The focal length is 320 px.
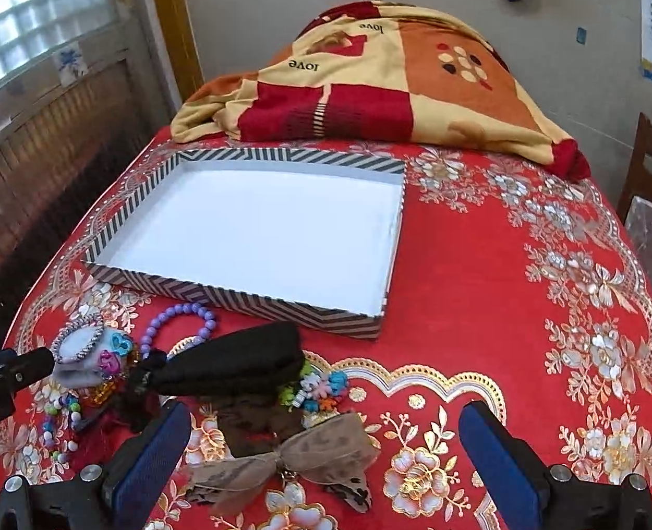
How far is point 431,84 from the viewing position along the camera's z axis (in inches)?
18.63

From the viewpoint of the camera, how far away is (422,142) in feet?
1.532

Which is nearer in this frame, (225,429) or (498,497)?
(498,497)

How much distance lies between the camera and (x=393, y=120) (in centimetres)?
44.3

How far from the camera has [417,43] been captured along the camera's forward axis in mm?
551

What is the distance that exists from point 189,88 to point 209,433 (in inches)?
35.12

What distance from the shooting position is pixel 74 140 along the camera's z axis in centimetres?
46.7

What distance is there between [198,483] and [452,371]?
199mm

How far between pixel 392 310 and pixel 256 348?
0.123 m

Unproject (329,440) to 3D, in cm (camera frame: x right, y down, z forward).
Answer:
(0.3, 10.5, 17.3)

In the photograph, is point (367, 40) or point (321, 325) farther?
point (367, 40)

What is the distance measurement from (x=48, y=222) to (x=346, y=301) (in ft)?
1.874

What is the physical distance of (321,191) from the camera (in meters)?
0.384

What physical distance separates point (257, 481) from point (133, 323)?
0.202 metres

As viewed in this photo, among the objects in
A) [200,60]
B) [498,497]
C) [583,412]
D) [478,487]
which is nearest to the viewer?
[498,497]

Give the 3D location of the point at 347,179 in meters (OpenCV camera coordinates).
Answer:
(0.027, -0.110, 0.400)

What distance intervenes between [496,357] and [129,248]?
0.412m

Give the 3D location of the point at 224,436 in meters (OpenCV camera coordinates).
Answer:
(-0.069, 0.114, 0.188)

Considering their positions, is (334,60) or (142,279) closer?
(142,279)

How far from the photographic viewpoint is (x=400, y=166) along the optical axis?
1.216 feet

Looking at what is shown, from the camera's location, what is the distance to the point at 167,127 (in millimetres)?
594

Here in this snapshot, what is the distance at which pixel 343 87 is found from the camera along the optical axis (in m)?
0.481

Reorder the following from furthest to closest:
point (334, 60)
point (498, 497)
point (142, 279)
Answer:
point (334, 60) > point (142, 279) > point (498, 497)
